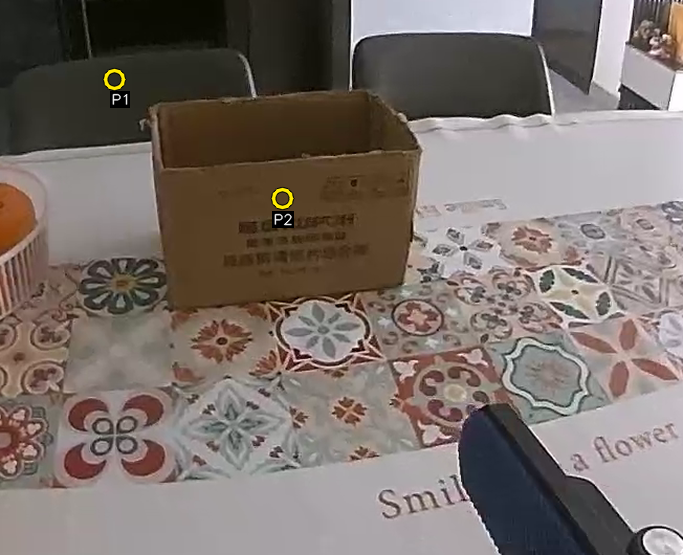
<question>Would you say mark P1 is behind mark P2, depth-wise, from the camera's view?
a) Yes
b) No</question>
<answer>a</answer>
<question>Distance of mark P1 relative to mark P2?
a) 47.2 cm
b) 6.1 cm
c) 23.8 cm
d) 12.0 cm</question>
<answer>a</answer>
